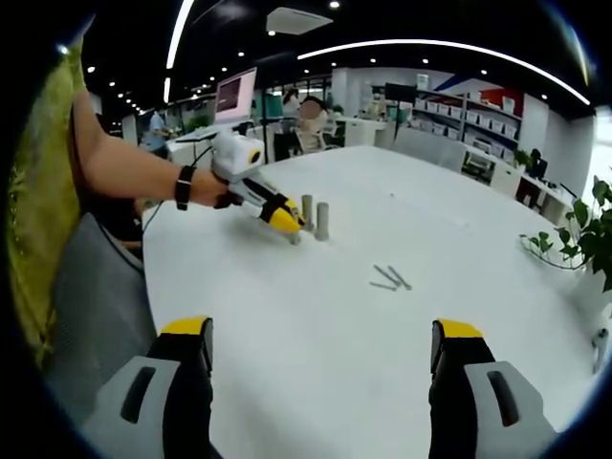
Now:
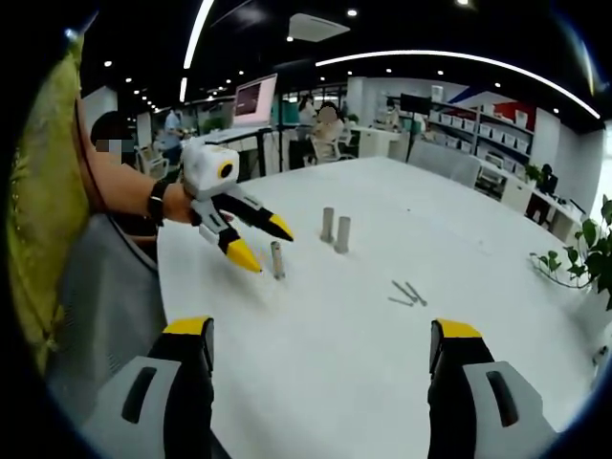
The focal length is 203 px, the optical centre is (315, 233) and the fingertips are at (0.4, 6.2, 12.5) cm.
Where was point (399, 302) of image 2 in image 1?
[381, 287]
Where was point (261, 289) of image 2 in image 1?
[245, 280]
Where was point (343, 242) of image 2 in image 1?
[323, 229]
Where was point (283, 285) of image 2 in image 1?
[266, 275]
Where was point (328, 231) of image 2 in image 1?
[308, 219]
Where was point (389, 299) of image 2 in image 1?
[371, 284]
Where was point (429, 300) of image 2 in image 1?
[414, 284]
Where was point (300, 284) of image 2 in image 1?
[283, 273]
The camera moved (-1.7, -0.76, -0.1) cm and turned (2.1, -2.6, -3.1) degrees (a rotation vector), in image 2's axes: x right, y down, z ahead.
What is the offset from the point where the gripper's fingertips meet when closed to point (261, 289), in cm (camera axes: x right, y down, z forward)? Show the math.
Same point in image 1: (245, 280)
Lens distortion: too large to triangulate
Estimated depth ≈ 27.9 cm
Right of the camera ≈ -7.8 cm
Down from the camera ≈ 8.1 cm
From the fingertips = (right, down, depth) - fingertips = (-7.8, 8.1, 27.9) - (0.4, 6.2, 12.5) = (-8.2, 1.9, 15.4) cm
Between the fingers? no
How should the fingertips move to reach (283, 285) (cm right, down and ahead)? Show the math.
Same point in image 1: (266, 275)
Lens distortion: too large to triangulate
Estimated depth ≈ 28.8 cm
Right of the camera ≈ -4.7 cm
Down from the camera ≈ 7.7 cm
From the fingertips = (right, down, depth) - fingertips = (-4.7, 7.7, 28.8) - (0.4, 6.2, 12.5) = (-5.1, 1.5, 16.3) cm
Between the fingers? no
